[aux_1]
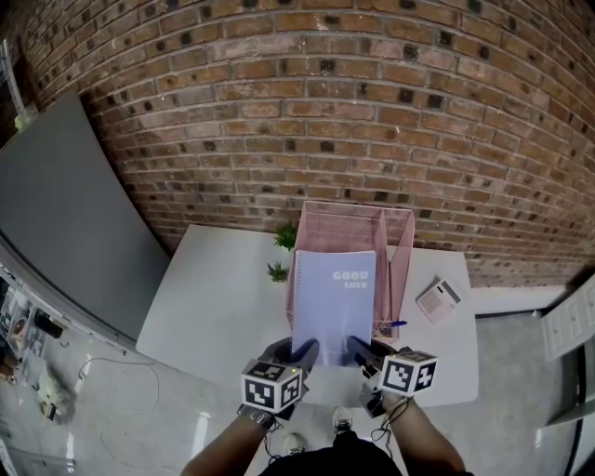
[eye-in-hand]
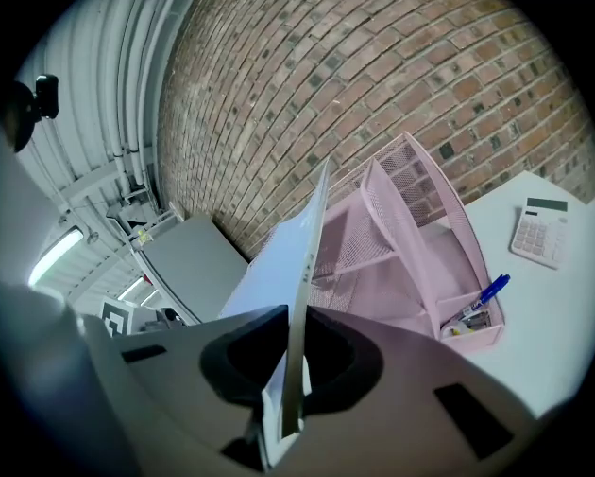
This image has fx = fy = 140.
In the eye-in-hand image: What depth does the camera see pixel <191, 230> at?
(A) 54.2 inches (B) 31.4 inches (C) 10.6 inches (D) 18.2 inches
(B) 31.4 inches
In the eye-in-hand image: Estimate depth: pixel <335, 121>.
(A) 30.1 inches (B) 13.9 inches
(B) 13.9 inches
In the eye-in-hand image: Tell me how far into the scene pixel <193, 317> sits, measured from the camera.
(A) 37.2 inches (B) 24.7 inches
(B) 24.7 inches
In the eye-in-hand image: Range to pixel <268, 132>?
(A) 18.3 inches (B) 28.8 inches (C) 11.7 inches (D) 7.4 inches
(A) 18.3 inches
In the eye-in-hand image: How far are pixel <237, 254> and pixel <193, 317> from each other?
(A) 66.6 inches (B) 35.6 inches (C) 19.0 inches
(C) 19.0 inches
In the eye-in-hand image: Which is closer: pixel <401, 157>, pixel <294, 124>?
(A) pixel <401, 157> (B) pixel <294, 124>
(A) pixel <401, 157>
